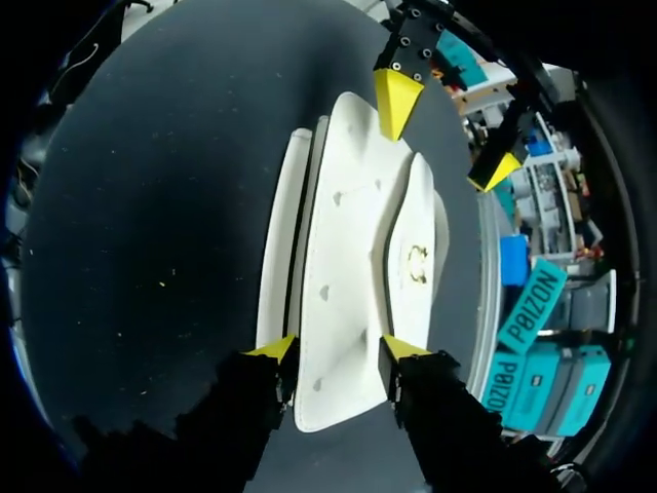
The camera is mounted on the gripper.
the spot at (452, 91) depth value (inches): 87.5
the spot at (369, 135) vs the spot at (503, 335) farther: spot at (503, 335)
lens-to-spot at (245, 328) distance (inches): 4.9
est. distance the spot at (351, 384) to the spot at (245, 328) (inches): 2.9
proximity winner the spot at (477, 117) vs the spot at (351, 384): spot at (351, 384)
